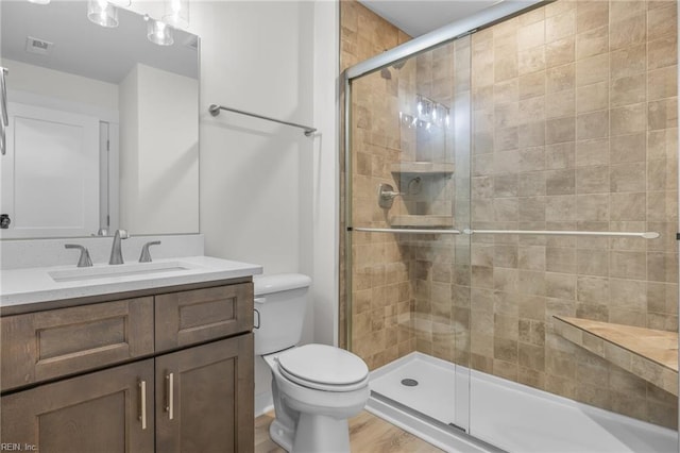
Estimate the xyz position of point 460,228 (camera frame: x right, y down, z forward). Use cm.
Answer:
(61, 1, 188)

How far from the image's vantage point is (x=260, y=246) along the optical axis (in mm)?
2062

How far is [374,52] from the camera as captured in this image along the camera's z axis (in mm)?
2469

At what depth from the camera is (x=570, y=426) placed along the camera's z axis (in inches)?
76.1

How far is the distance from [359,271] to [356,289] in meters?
0.11

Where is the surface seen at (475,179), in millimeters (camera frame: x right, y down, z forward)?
(897, -313, 2463)

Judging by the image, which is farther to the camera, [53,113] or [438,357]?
[438,357]

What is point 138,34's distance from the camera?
1621mm

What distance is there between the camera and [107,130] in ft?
5.05

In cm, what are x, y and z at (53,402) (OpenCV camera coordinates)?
(-74, 46, 97)

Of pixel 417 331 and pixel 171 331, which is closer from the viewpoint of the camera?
pixel 171 331

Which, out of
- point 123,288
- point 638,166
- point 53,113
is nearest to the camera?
point 123,288

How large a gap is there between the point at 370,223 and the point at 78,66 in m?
1.58

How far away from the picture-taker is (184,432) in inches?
47.4

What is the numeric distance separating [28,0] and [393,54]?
1.61 metres

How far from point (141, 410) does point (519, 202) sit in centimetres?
219

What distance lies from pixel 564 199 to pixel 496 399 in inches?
48.7

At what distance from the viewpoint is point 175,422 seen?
118cm

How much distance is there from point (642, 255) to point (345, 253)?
5.08 feet

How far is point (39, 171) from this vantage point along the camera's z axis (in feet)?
4.55

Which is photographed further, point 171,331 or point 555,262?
point 555,262

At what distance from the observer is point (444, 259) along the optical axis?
2062 millimetres

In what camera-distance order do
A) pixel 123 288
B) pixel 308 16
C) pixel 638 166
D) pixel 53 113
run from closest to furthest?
pixel 123 288 → pixel 53 113 → pixel 638 166 → pixel 308 16
